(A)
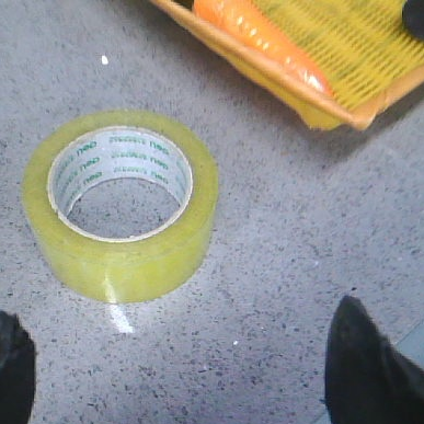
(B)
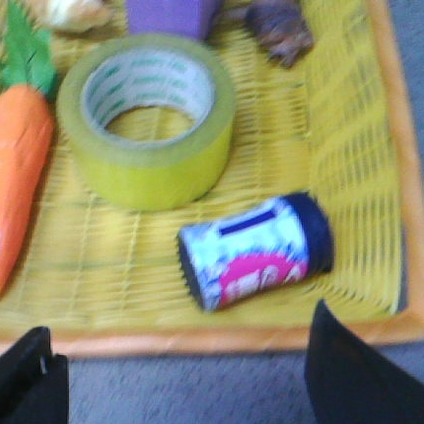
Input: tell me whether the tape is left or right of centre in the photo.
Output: left
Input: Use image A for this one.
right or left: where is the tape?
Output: left
